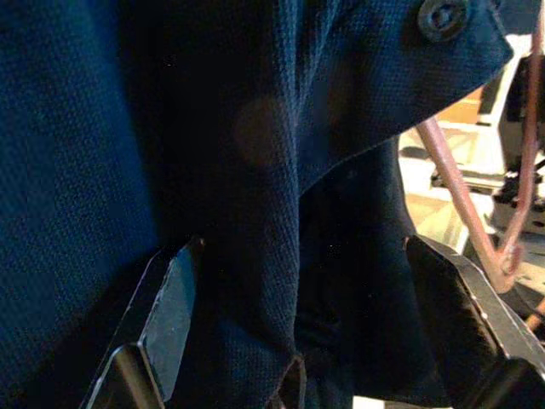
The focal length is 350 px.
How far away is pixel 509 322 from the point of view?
0.07 meters

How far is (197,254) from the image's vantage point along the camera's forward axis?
9.6cm

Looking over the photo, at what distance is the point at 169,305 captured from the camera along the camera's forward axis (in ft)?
0.26

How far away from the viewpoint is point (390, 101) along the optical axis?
0.09m

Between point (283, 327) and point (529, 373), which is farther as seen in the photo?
point (283, 327)

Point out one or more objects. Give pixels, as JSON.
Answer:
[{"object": "pink hanger", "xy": [461, 193]}]

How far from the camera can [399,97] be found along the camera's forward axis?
3.32 inches

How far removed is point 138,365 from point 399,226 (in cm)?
10.4

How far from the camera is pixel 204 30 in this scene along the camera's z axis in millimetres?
71

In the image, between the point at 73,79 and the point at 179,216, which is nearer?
the point at 73,79

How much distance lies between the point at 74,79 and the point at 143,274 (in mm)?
44

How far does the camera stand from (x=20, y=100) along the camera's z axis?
0.06 m

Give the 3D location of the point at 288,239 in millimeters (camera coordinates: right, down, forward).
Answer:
(2, 9, 84)

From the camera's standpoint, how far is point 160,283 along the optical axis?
7.6 cm

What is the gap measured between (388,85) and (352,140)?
0.052ft

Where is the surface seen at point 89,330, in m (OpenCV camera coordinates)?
(-0.037, 0.025, 0.067)

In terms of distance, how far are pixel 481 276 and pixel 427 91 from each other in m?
0.04
